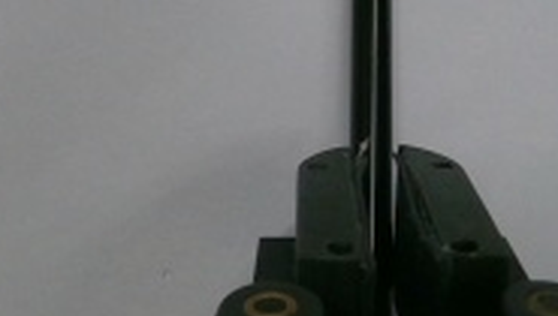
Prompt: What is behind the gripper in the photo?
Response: A plain grey surface

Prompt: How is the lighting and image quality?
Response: Dim and slightly blurry

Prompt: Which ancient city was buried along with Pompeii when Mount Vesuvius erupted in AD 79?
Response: Herculaneum

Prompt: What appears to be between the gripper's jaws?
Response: Something long, thin and black

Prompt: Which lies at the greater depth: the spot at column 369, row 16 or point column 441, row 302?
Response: The farther one is the spot at column 369, row 16.

